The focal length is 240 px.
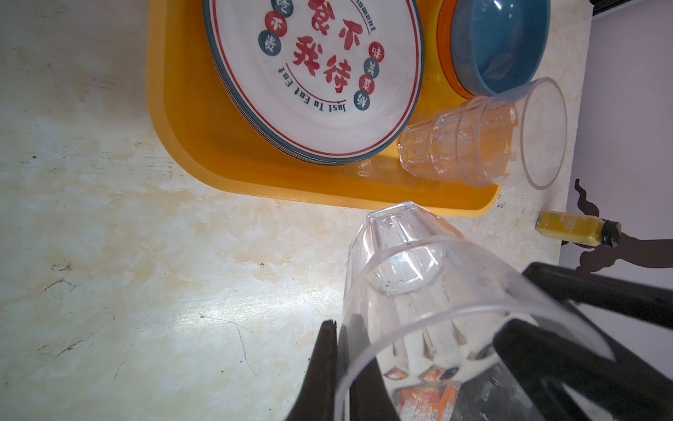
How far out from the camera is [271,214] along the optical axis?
0.24 meters

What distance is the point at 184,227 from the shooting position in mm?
205

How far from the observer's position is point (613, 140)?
1.713 ft

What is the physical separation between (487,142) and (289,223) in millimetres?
195

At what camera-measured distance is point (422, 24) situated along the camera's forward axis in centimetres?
24.6

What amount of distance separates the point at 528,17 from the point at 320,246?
31.5cm

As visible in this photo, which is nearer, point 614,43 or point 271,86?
point 271,86

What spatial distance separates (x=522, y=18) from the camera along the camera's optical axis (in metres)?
0.25

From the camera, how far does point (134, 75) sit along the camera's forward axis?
7.08 inches

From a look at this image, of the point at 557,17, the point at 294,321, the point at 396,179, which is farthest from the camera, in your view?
the point at 557,17

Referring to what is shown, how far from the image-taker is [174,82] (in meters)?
0.14

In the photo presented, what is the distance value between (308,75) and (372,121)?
0.07 metres

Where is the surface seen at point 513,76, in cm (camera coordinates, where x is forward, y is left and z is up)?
(25.3, -18.8, 12.5)

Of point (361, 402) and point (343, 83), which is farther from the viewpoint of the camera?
point (343, 83)

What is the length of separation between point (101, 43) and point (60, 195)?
10.7cm

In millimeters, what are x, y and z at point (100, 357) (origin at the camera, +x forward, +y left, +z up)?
(187, 191, -117)

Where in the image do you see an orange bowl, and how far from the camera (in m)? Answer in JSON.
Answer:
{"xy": [446, 62], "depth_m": 0.231}

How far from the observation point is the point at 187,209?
0.670 feet
